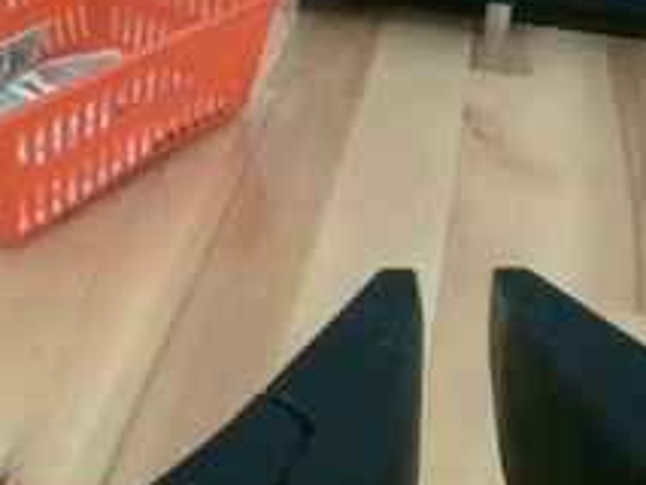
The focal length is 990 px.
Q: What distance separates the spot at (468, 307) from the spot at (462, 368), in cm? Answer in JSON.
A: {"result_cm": 2.8}
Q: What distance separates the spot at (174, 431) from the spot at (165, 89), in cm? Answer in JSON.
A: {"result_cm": 13.8}
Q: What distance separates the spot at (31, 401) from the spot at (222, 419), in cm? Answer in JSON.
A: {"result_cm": 5.5}
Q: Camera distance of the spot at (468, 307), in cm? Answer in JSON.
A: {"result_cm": 33.0}
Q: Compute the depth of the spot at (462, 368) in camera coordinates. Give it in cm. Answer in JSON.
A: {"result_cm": 30.8}
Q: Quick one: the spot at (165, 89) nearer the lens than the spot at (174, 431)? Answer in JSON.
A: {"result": false}
